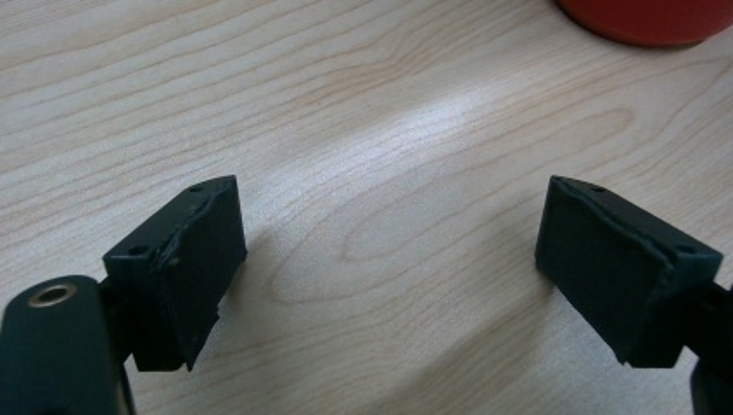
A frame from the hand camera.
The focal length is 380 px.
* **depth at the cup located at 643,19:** 12 cm
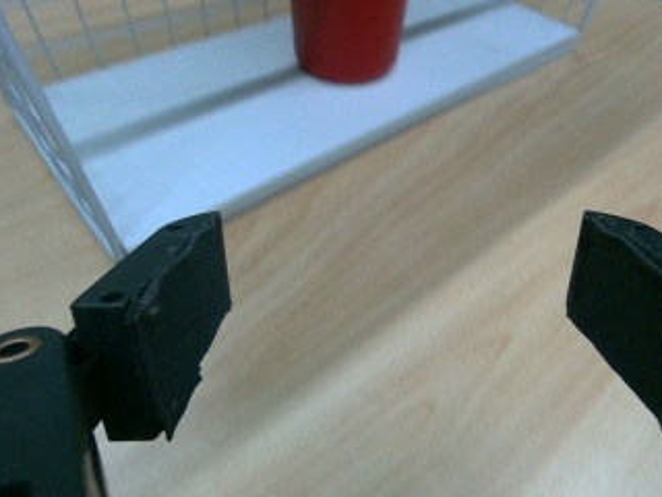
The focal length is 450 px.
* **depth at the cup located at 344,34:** 27 cm
